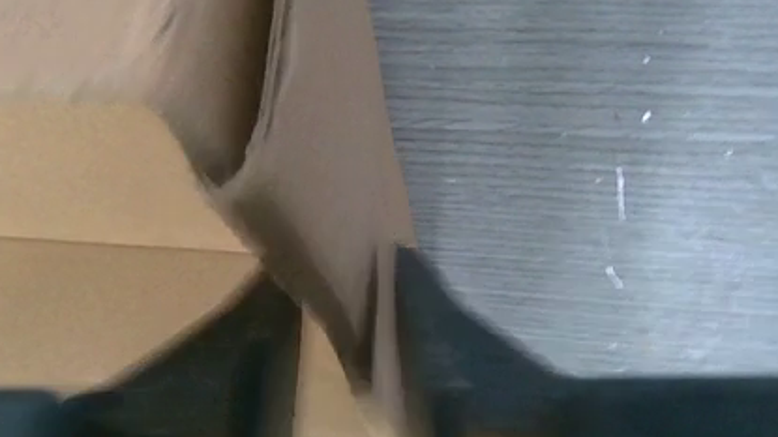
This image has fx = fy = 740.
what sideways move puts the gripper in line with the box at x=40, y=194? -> 0.093 meters left
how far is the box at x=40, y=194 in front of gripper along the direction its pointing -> approximately 0.055 meters
